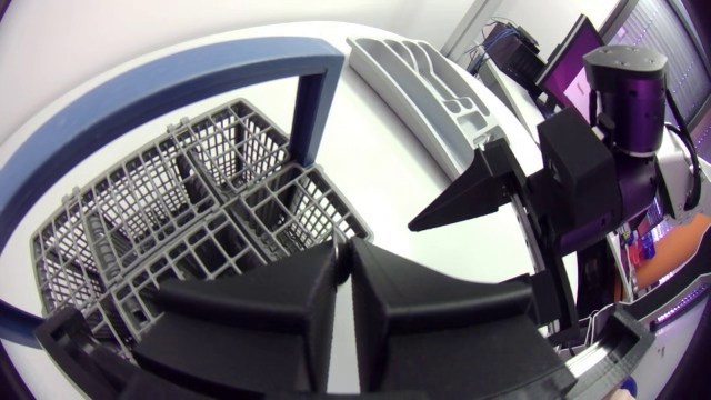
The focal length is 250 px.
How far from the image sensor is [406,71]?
0.454m

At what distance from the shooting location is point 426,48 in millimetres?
579

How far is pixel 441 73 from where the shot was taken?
578 mm

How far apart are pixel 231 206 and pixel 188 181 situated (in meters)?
0.041

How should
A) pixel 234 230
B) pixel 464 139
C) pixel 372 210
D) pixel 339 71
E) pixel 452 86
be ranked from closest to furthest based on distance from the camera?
pixel 339 71
pixel 234 230
pixel 372 210
pixel 464 139
pixel 452 86

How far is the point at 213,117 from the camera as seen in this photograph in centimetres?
16.5

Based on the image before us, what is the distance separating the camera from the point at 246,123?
177 millimetres

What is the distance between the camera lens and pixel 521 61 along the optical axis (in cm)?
91.4

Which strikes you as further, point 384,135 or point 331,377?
point 384,135

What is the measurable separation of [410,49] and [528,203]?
0.540 m

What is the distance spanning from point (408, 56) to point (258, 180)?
0.490 meters

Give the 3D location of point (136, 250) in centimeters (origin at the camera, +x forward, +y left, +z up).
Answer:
(9.9, 11.5, -3.8)

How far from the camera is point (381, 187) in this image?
0.338 metres

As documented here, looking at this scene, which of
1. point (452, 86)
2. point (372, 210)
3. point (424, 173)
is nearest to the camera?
point (372, 210)

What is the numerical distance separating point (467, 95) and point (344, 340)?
58.6 cm

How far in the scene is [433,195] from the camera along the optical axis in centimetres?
36.5

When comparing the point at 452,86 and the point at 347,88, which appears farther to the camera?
the point at 452,86

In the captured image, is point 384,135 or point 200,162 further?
point 384,135

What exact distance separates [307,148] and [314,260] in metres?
0.084

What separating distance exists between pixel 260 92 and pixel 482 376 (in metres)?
0.399

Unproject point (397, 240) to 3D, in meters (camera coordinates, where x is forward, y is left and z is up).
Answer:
(0.302, -0.064, -0.073)

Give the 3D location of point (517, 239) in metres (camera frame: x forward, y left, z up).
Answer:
(0.388, -0.325, -0.110)

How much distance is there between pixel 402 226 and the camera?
0.317m
